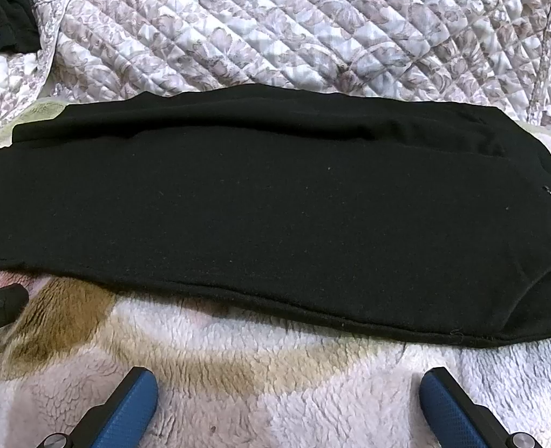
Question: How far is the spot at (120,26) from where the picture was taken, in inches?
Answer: 15.9in from the camera.

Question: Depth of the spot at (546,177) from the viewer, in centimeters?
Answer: Its depth is about 22.0cm.

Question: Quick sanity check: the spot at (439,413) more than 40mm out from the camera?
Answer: yes

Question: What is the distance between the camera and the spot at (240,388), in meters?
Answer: It's 0.102m away.

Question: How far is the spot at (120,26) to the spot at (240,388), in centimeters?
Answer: About 52.4cm apart.

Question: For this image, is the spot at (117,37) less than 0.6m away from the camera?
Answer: yes

